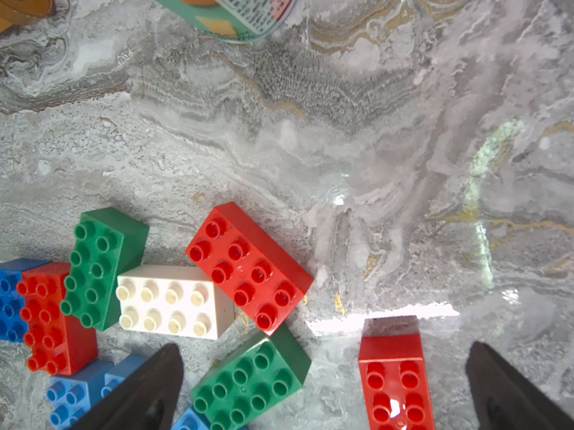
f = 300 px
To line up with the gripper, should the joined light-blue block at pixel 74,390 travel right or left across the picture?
Right.
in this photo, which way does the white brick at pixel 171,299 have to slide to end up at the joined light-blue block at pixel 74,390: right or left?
Left.
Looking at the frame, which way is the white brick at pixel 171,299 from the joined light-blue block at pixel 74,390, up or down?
Up.
